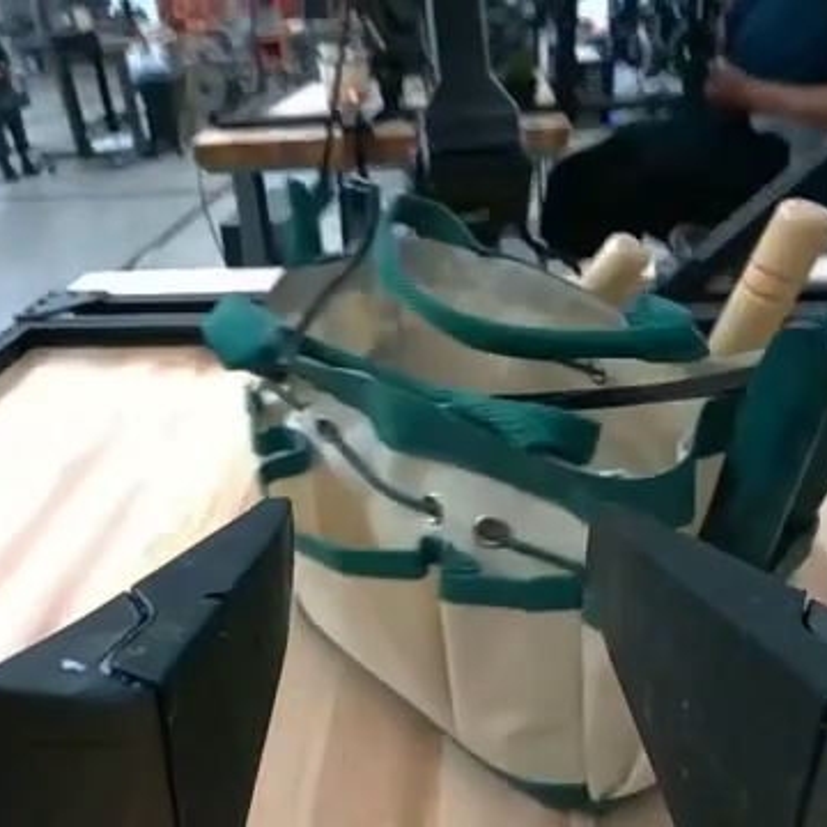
Question: To grab the round wooden tool handle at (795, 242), should the gripper move toward the right or left side of the image?
Answer: right

Question: The round wooden tool handle gets reached by a sideways scan starting at the image centre if the scan goes which way, left or right?
Answer: right

